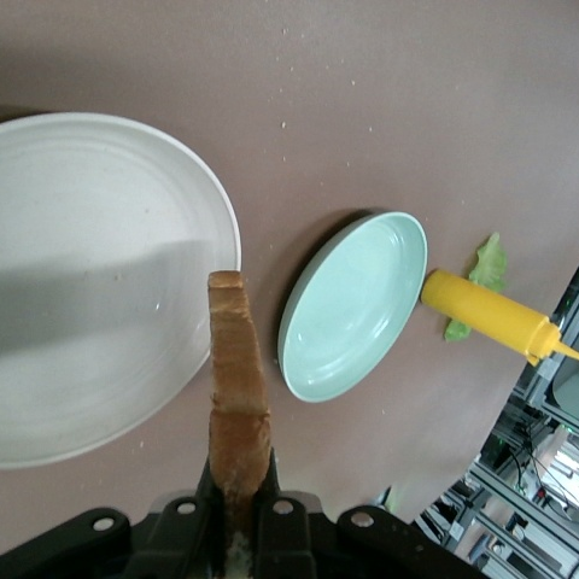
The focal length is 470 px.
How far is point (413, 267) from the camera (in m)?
0.495
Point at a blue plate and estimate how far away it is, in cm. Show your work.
Pixel: (355, 296)
Endpoints: (294, 393), (407, 213)
Apparent size = sqrt((407 - 294)^2 + (393 - 213)^2) = 213 px
Physical size ≈ 19.8 cm
Depth = focal length * physical size / apparent size = 470 * 19.8 / 213 = 43.7 cm
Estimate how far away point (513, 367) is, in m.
1.202
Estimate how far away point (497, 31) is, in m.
0.440
